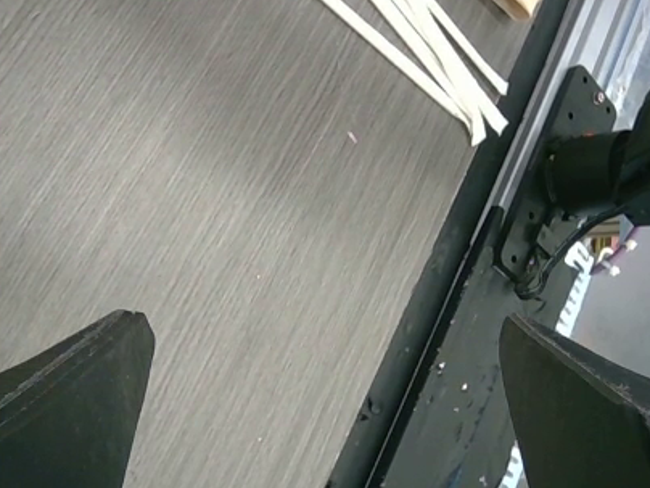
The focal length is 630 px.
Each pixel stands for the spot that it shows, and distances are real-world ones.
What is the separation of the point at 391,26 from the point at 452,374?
245mm

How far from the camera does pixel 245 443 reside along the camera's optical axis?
35.8 cm

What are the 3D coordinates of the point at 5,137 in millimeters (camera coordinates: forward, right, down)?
(294, -148, -49)

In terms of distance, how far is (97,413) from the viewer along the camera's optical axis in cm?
11.7

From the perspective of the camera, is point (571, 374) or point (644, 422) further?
point (571, 374)

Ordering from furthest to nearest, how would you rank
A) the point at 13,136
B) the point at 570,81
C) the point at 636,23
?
the point at 636,23 → the point at 570,81 → the point at 13,136

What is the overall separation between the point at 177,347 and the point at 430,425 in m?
0.19

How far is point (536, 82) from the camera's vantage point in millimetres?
519

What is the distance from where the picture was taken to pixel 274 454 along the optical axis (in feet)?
1.21

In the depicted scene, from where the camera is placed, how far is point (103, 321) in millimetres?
135

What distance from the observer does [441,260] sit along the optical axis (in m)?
0.47

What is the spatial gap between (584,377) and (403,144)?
340 mm

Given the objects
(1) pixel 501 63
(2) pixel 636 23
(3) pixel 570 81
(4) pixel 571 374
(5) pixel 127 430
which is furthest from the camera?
(2) pixel 636 23

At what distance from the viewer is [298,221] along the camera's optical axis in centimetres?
38.1

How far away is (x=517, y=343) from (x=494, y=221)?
13.99 inches

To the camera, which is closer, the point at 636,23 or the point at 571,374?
the point at 571,374

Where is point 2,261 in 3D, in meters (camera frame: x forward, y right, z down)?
(0.292, -0.148, 0.008)

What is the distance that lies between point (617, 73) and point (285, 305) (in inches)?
15.81

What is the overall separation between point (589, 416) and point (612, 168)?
0.40m

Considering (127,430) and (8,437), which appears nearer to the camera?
(8,437)

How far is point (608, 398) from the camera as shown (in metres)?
0.09

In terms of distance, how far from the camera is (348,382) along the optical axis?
0.40m

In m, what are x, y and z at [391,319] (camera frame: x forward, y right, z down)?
(0.419, 0.044, 0.050)
